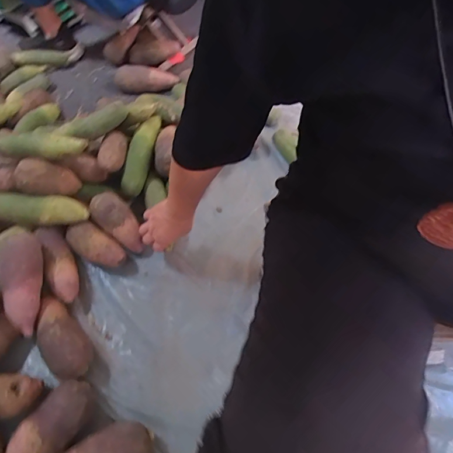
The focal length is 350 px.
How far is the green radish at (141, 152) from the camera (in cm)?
81.1
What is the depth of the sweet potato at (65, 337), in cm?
62.9
